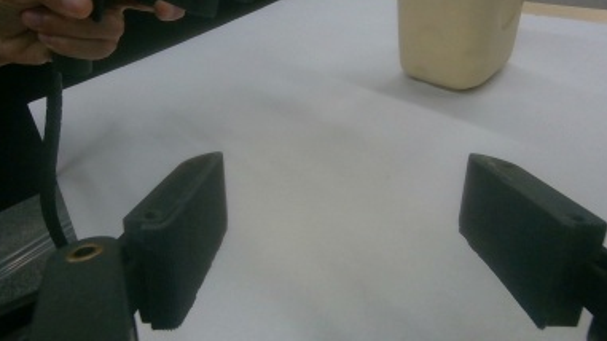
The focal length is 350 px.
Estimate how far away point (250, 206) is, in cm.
24.4
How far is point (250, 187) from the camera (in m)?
0.259
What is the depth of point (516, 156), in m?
0.239
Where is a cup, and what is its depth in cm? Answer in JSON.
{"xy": [458, 19], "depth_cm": 26.4}
